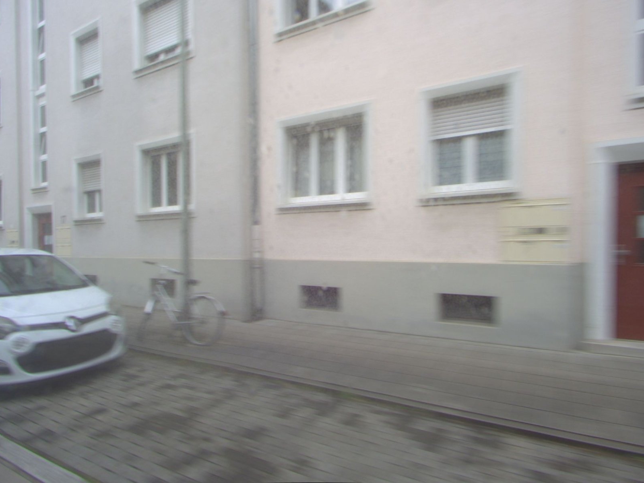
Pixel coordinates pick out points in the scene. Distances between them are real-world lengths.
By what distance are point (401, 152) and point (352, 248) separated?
1.65 metres

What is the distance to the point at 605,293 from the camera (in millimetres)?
4964

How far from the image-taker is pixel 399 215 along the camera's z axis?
20.2 ft

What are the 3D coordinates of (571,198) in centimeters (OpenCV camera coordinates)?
(312, -52, 503)

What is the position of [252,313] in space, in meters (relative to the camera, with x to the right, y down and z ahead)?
(-1.30, 1.31, 7.36)

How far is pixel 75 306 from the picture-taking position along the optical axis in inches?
175

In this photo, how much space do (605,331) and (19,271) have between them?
7.91 m

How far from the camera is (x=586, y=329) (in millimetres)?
5011

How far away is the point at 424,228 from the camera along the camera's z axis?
5.97m

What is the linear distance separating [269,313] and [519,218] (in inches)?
174

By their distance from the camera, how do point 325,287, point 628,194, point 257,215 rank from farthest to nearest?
point 257,215 > point 325,287 > point 628,194

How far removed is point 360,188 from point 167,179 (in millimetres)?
4437

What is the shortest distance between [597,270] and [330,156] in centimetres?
442

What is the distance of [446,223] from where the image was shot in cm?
583

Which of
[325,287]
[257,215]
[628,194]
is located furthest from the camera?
[257,215]

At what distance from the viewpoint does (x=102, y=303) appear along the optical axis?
4727 mm

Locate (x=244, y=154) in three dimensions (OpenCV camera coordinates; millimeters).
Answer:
(-1433, -1554, 7326)

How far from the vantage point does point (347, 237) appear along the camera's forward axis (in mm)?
6611

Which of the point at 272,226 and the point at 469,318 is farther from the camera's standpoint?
the point at 272,226

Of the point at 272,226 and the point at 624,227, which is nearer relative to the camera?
the point at 624,227

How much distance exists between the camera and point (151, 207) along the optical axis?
29.5 feet

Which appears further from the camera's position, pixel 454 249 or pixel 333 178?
pixel 333 178

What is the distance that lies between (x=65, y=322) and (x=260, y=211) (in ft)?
13.0
